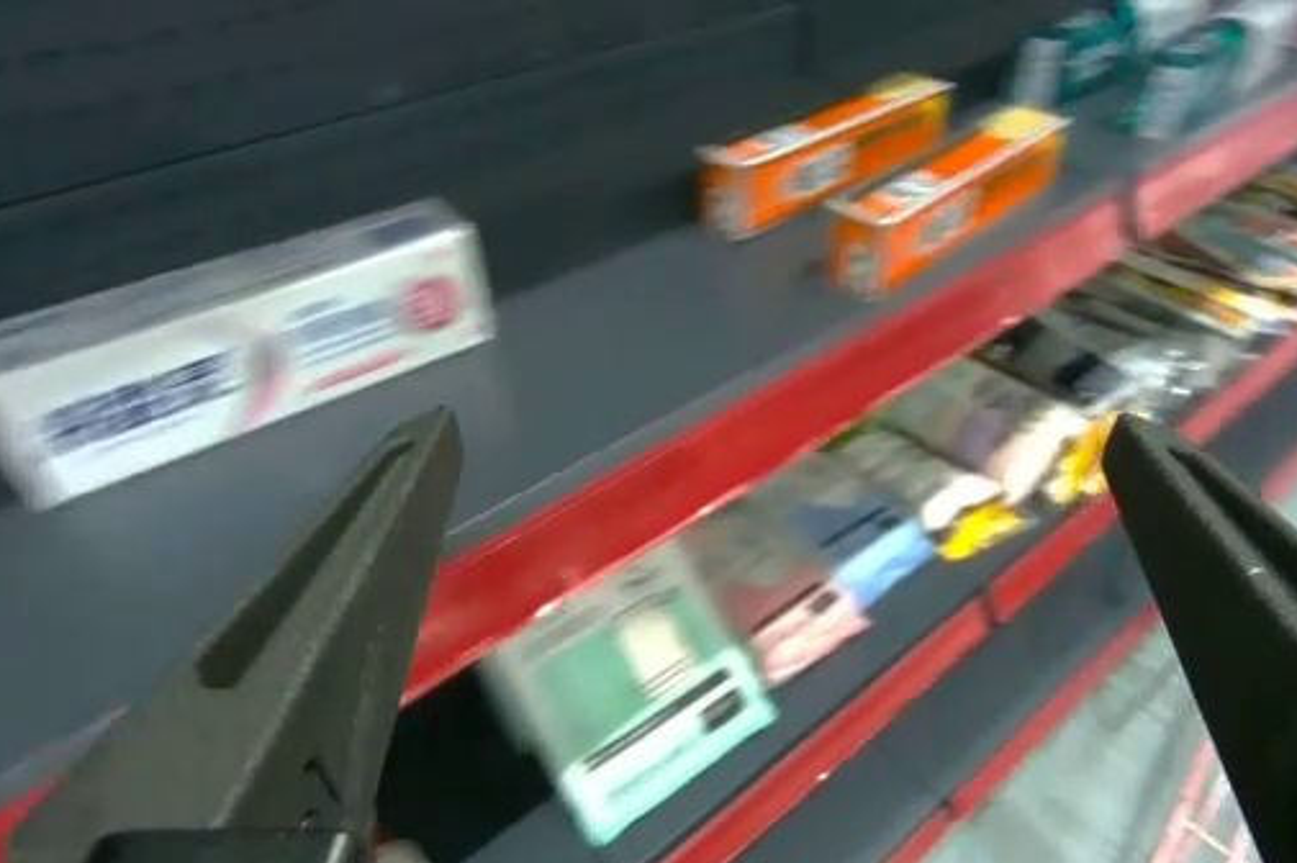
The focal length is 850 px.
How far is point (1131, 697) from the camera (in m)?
1.303
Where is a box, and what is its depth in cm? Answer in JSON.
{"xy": [137, 373], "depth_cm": 34.2}
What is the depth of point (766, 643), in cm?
74.4
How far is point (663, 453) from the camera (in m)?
0.363
